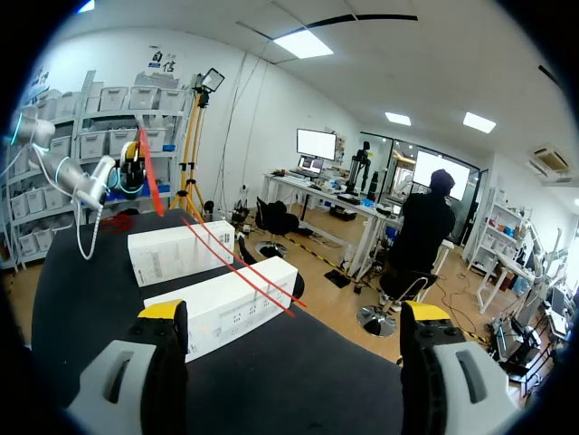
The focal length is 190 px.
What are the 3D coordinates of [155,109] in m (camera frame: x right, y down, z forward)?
(-1.394, -1.127, 1.275)

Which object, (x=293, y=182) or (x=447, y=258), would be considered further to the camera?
(x=447, y=258)

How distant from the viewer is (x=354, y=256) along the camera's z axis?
2.004 m

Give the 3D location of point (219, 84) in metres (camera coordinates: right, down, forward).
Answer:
(-0.784, -1.433, 1.505)

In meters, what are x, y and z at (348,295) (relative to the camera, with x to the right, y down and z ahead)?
(0.509, 0.690, 1.640)

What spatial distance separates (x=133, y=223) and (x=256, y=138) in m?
2.687

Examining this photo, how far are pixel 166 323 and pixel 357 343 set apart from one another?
57.05 inches

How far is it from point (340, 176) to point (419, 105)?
288.7 centimetres

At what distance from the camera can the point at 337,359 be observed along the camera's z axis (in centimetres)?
28.5

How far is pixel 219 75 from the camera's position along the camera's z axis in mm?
1370

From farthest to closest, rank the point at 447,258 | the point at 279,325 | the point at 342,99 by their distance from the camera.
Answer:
the point at 342,99 > the point at 447,258 > the point at 279,325

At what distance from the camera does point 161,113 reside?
119.0 centimetres

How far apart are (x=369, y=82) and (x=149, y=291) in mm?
3639

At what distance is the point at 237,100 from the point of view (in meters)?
2.296

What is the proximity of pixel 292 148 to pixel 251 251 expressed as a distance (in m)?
2.384

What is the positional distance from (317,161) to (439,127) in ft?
10.245

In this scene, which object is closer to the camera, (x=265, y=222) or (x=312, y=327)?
(x=312, y=327)

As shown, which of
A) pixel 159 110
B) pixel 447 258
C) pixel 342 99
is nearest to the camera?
pixel 159 110

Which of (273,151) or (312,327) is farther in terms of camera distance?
(273,151)

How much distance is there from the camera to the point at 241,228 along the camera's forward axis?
8.123 ft

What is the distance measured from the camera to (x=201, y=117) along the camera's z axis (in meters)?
1.914

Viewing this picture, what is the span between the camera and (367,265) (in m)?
2.109

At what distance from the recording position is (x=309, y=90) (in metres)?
3.284
